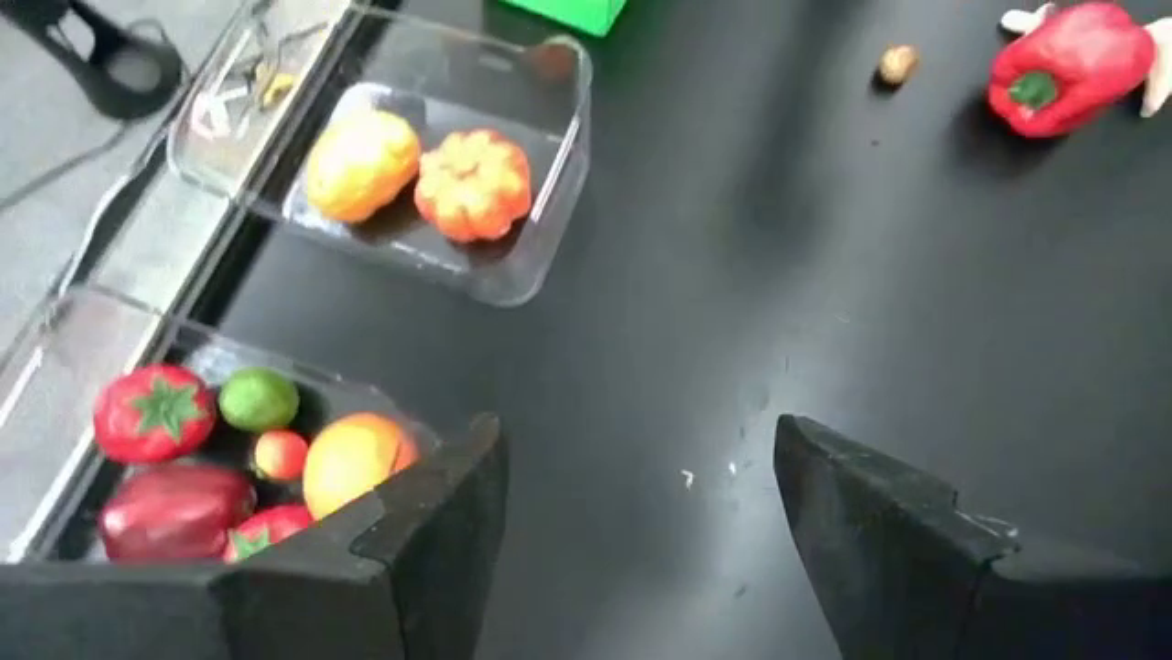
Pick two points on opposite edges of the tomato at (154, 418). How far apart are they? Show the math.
Physical span ≈ 6.4 cm
Opposite edges: (149, 365), (159, 460)
Apparent span = √((159 - 149)² + (460 - 365)²) = 96 px
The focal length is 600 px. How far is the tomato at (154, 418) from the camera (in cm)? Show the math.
Distance from the camera = focal length × physical span / apparent span = 600 × 6.4 / 96 = 40.0 cm
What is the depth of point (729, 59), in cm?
48.2
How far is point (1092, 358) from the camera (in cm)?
39.6
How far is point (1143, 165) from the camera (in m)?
0.426
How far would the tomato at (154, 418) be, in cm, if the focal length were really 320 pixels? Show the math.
Distance from the camera = focal length × physical span / apparent span = 320 × 6.4 / 96 = 21.3 cm
